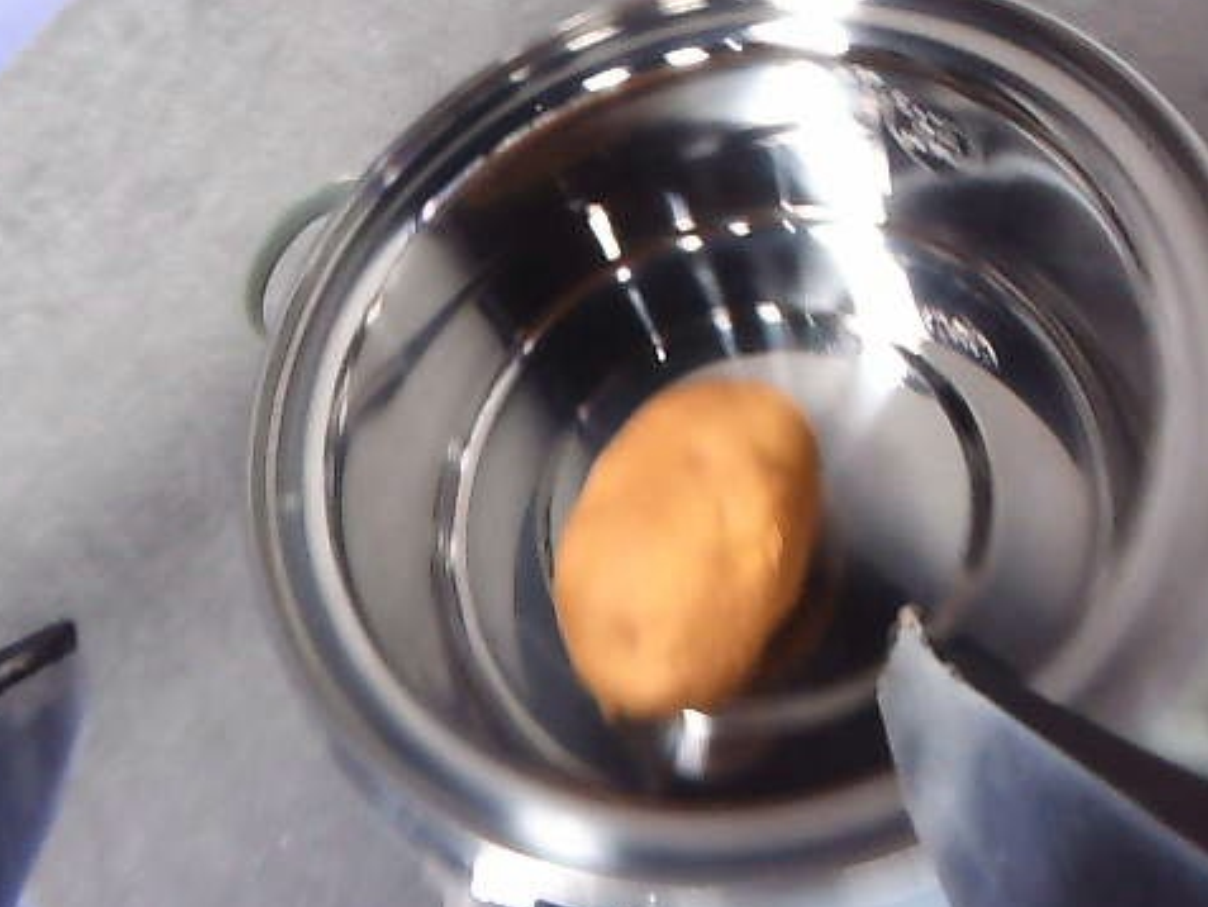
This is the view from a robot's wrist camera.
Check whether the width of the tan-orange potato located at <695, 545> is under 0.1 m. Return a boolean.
True
